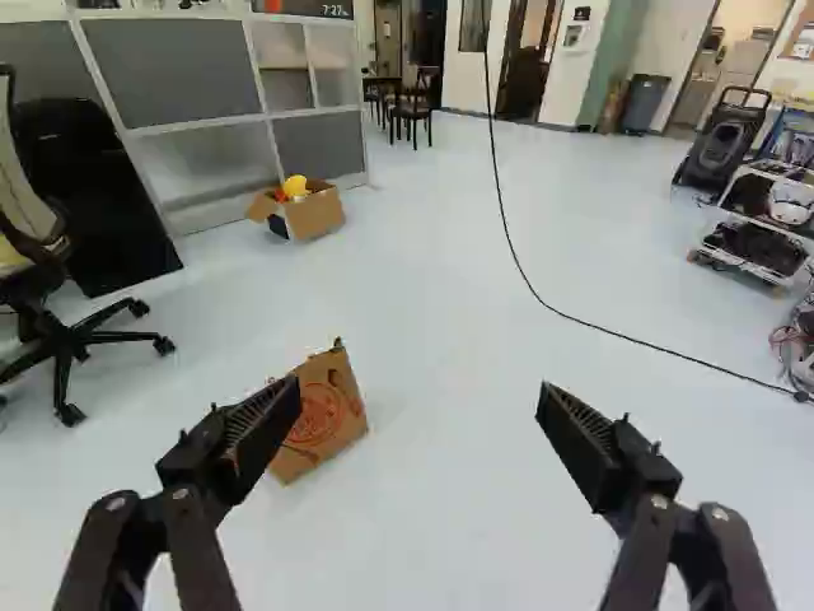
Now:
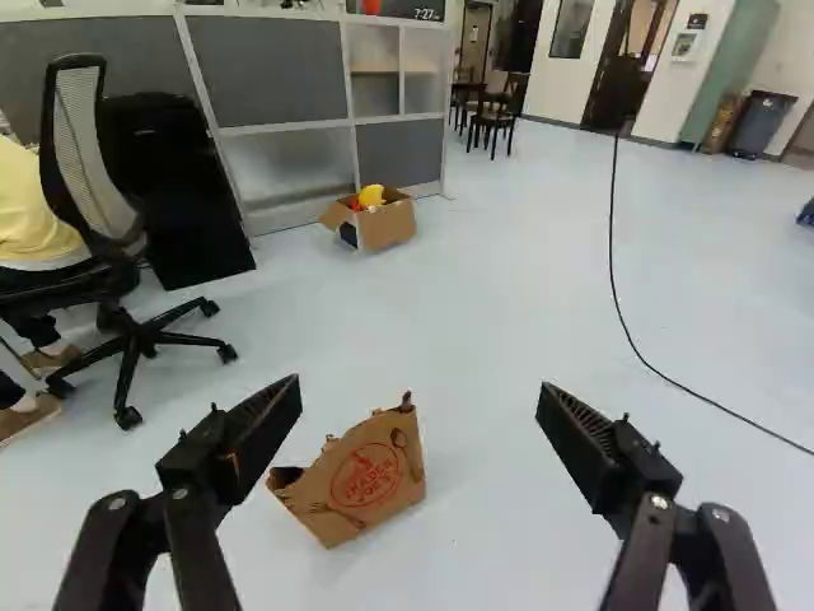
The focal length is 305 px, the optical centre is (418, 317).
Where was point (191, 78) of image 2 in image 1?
[92, 81]
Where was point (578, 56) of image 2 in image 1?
[484, 50]
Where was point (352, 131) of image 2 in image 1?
[269, 126]
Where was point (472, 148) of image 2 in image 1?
[395, 140]
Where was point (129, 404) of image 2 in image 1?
[68, 402]
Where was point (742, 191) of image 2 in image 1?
[628, 164]
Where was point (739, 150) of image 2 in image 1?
[629, 129]
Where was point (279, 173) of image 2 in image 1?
[197, 172]
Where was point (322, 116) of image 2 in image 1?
[235, 112]
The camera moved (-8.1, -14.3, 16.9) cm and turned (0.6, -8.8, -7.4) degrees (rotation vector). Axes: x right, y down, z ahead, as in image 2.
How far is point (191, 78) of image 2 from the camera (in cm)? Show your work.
Same point in image 1: (92, 81)
Lens distortion: too large to triangulate
Depth by eye ≈ 142.6 cm
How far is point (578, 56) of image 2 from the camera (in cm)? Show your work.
Same point in image 1: (484, 50)
Lens distortion: small
With the camera's turn undone = (484, 50) rotated by (-0.6, 8.8, 7.4) degrees = (570, 55)
Shift in x = 570 - 578 = -8 px, too small to triangulate
Depth by eye ≈ 513.6 cm
